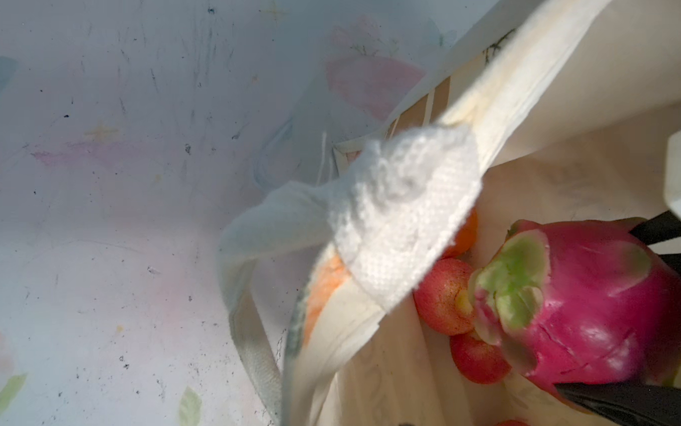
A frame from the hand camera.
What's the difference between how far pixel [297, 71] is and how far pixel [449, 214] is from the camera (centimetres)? 27.9 cm
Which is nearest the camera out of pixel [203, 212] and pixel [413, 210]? pixel [413, 210]
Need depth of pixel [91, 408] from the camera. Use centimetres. 23.8 cm
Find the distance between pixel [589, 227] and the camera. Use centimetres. 14.1 cm
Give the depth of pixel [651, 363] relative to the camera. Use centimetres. 12.3 cm
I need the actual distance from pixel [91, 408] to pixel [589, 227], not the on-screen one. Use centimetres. 31.7 cm
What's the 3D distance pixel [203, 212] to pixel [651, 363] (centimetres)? 28.8 cm
